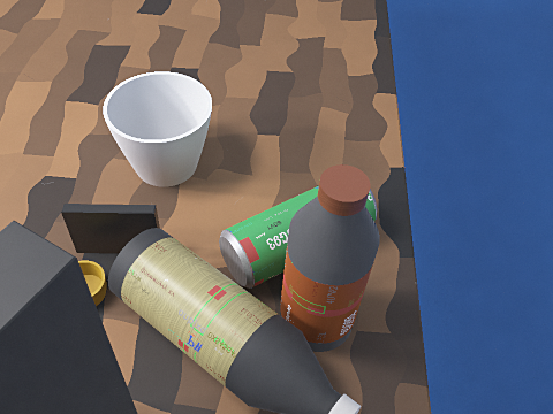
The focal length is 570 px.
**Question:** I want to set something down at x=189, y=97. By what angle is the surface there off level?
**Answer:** Around 78 deg

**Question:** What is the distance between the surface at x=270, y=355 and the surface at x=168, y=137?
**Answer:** Around 29 cm

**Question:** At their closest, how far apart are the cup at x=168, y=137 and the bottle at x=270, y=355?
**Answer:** Around 7 cm

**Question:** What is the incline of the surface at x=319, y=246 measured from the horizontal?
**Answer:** Around 63 deg

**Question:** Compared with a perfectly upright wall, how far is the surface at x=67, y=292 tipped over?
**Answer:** Around 0 deg

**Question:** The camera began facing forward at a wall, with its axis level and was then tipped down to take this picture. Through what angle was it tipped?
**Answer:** Around 50 deg

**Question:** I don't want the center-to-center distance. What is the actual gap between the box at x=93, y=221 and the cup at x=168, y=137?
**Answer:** Around 6 cm

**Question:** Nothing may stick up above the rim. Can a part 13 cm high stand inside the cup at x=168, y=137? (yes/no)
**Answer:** No

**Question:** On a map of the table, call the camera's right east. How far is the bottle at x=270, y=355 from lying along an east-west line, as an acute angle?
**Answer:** Around 38 deg

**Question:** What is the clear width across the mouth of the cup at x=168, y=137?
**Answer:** Around 9 cm

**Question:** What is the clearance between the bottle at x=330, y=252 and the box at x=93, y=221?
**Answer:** Around 12 cm

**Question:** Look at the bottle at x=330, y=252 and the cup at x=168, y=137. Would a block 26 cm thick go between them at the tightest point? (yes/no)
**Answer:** No

